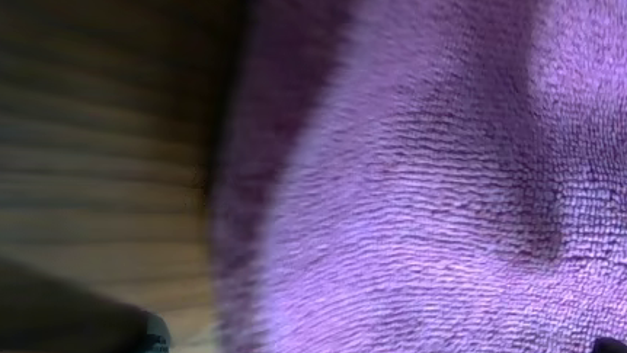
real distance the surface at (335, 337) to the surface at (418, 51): 7.0 cm
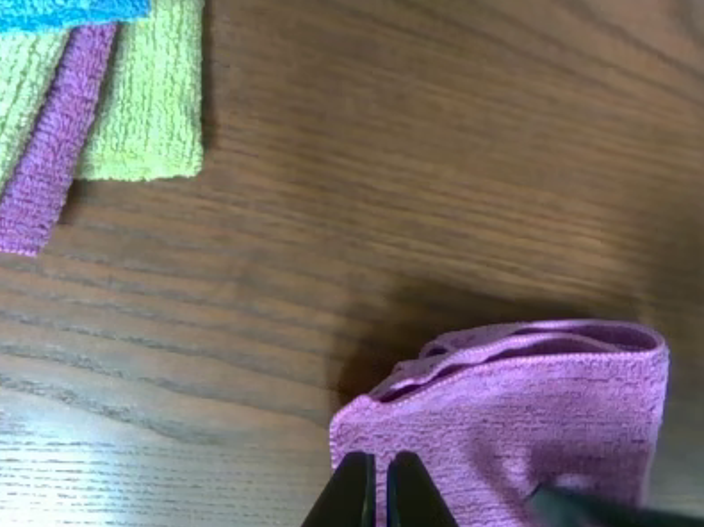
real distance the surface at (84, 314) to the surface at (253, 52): 12.7 cm
